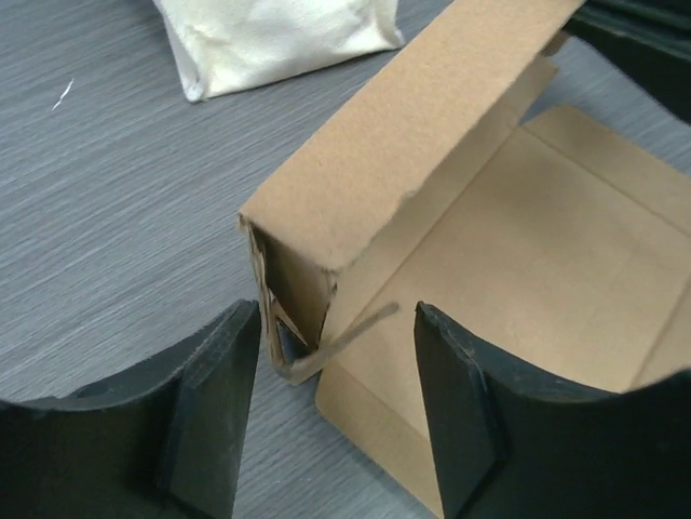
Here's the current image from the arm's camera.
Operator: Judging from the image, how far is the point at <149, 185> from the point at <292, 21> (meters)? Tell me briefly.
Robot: Roughly 0.125 m.
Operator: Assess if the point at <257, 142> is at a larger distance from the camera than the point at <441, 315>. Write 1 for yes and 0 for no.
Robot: 1
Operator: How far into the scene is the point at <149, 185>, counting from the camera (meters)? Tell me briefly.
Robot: Approximately 0.246 m.
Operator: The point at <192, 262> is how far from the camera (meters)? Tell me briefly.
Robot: The point at <192, 262> sits about 0.231 m away.
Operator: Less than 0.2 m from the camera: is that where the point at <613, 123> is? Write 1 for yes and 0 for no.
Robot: 0
